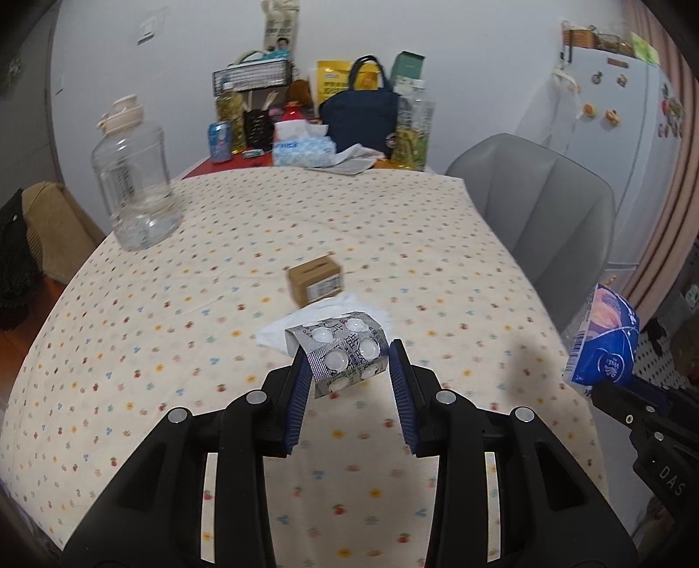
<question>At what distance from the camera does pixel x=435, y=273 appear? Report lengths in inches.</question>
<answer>About 11.9 in</answer>
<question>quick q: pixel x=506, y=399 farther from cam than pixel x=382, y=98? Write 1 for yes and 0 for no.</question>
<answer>0</answer>
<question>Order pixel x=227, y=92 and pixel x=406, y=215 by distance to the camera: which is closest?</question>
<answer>Pixel x=406, y=215</answer>
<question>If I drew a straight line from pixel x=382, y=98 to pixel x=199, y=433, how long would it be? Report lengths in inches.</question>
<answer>About 28.5 in</answer>
